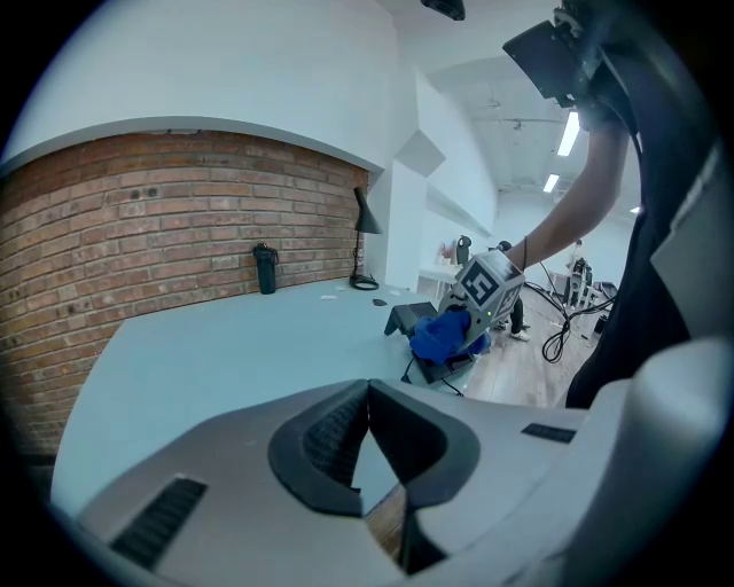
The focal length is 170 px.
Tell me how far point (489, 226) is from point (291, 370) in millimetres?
4286

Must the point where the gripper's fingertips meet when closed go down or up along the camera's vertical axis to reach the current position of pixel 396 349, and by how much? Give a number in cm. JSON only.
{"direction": "down", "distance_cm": 8.9}

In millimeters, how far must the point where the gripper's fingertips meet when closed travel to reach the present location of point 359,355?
282

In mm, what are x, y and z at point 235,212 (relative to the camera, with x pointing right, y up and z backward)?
(-519, 315, -566)

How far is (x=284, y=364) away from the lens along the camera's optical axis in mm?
327

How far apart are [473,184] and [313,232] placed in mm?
2490

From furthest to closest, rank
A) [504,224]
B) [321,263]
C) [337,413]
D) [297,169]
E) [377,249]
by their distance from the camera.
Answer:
[504,224], [377,249], [321,263], [297,169], [337,413]

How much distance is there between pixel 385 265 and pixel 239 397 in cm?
92.1

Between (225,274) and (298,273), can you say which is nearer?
(225,274)

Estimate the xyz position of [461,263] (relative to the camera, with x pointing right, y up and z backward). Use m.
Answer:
(1.310, 0.382, -2.171)

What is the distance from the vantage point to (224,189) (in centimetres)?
50.6

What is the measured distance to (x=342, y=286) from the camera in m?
0.876

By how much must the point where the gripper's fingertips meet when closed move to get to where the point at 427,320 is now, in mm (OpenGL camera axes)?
(119, -7, -231)

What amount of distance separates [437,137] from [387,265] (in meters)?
0.880

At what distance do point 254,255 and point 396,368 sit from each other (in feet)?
2.211

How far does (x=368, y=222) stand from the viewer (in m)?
0.792

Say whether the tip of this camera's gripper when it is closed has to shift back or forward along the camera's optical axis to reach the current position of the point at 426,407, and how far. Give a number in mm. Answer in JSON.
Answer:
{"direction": "back", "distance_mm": 41}

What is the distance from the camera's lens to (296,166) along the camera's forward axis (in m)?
0.674

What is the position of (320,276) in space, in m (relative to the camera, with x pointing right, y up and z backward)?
(-0.247, 0.079, -0.937)

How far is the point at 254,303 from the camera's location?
1.954ft

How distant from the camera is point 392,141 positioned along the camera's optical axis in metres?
0.805

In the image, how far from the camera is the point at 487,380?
114.6 centimetres

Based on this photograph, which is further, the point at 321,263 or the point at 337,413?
the point at 321,263

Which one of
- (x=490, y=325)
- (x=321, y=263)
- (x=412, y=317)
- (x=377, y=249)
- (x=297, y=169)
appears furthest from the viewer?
(x=377, y=249)

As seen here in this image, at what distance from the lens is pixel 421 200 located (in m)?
1.092

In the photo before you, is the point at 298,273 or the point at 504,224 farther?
the point at 504,224

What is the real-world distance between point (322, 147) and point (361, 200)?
31.4cm
